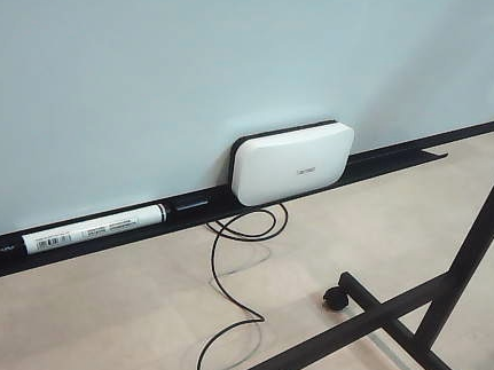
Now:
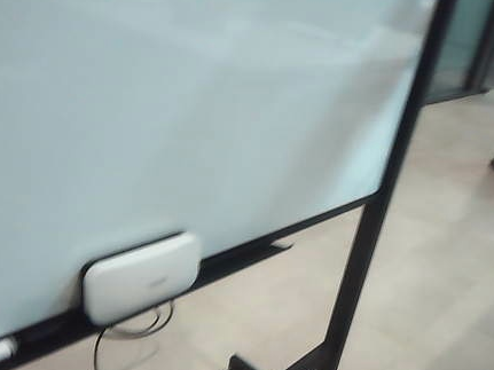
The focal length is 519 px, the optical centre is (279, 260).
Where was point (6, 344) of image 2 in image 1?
[158, 209]
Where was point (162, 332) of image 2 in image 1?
[275, 240]
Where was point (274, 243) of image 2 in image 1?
[427, 149]
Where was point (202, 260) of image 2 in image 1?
[350, 156]
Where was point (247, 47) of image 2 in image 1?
out of view
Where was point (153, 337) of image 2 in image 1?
[266, 243]
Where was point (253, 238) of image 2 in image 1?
[405, 141]
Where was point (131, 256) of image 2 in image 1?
[284, 136]
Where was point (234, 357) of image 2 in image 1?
[345, 275]
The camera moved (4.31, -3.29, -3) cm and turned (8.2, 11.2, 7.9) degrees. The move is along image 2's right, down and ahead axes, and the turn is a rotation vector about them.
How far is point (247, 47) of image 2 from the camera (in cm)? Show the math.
Match in image 1: out of view, so can't triangulate
Estimated depth ≈ 50.8 cm
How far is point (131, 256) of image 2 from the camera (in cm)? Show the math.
Match in image 1: (284, 136)
Lens distortion: small
With the camera's turn undone = (284, 136) rotated by (-8.2, -11.2, -7.9) degrees = (171, 218)
Disparity in x = 171 − 131 = 40 px
Pixels from centre = 171 − 279 = -108 px
Depth = (focal length × move right − pixels from centre × move ahead) / disparity = (519 × 4.31 − (-108) × (-3)) / 40 = (2236.89 − 324) / 40 = 1912.89 / 40 = 47.8 cm
